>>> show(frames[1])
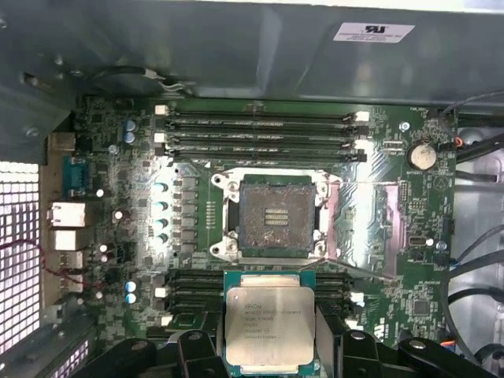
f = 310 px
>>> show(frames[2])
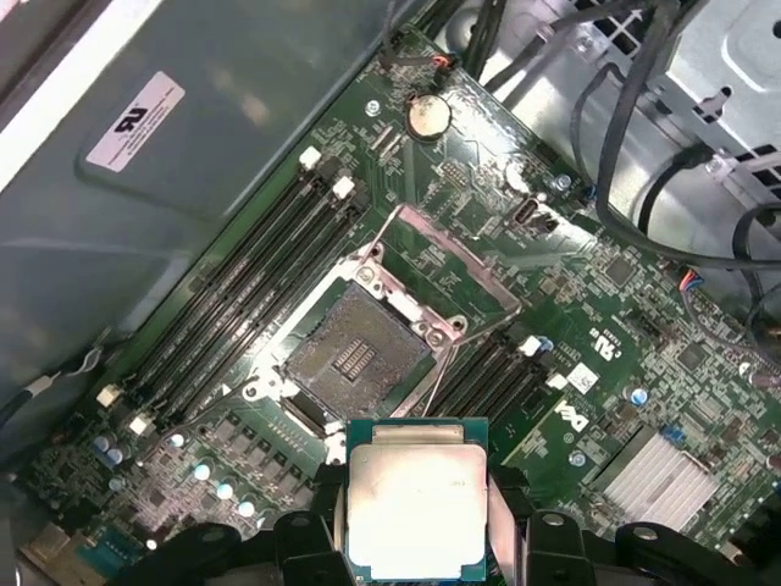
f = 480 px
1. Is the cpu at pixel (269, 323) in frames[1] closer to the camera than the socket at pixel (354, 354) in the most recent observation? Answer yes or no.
yes
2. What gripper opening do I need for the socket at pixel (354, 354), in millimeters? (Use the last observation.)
48
